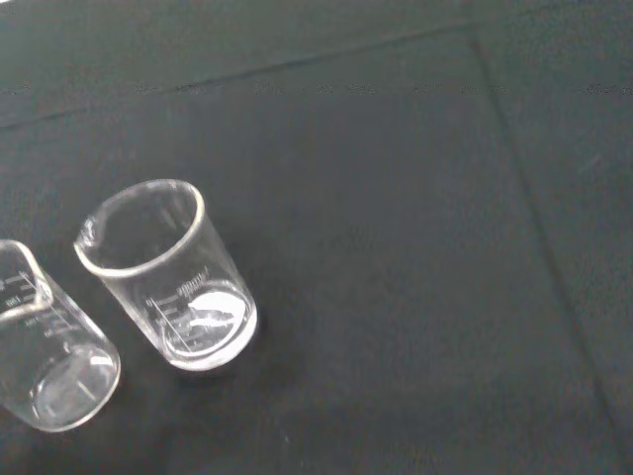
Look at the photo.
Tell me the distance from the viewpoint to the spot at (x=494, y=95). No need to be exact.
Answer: 462 mm
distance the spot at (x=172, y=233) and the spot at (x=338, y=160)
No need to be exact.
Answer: 164 mm
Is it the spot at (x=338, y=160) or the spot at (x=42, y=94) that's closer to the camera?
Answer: the spot at (x=338, y=160)
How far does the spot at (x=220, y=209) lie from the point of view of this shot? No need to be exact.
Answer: 448 mm
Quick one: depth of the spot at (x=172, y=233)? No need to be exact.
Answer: 332 mm
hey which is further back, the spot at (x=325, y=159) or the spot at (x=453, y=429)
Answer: the spot at (x=325, y=159)
